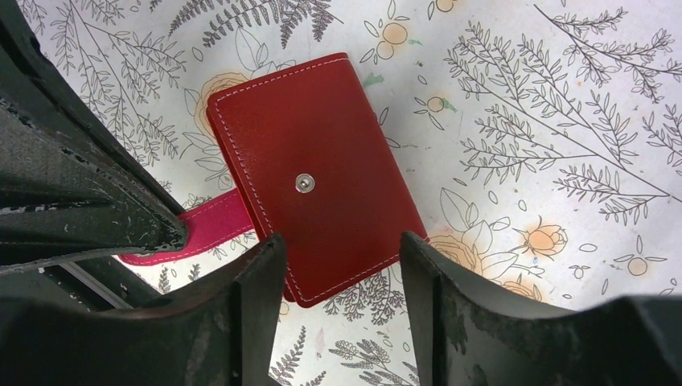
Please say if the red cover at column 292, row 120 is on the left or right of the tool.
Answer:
Left, no doubt.
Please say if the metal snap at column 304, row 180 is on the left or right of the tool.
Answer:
Left, no doubt.
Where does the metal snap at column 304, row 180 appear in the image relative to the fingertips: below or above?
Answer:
The metal snap at column 304, row 180 appears above the fingertips in the image.
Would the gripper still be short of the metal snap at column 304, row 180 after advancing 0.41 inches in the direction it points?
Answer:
Yes
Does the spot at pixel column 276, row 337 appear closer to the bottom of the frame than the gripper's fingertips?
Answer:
Yes.
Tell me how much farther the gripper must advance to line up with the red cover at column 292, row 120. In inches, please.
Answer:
About 1.8 inches along the axis.
